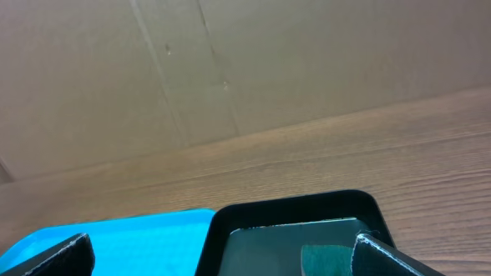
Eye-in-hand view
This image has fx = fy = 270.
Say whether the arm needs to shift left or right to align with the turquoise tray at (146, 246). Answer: Left
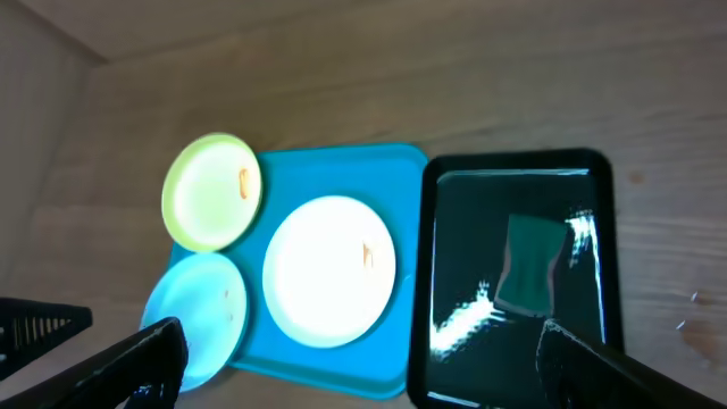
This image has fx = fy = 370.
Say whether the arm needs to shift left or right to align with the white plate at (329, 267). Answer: Left
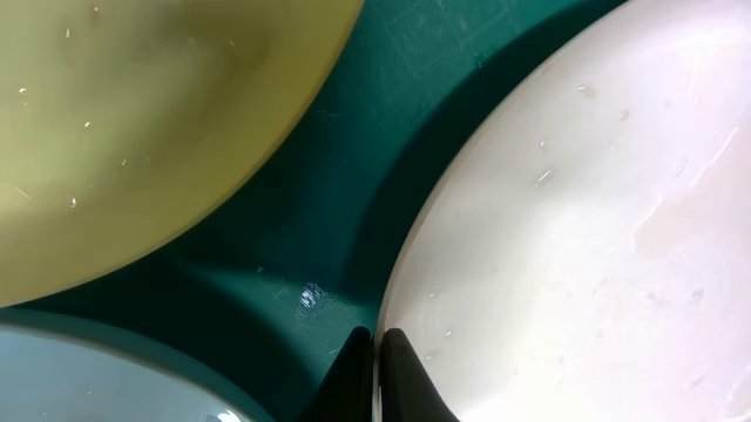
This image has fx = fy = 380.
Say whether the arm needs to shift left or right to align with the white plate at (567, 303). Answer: Right
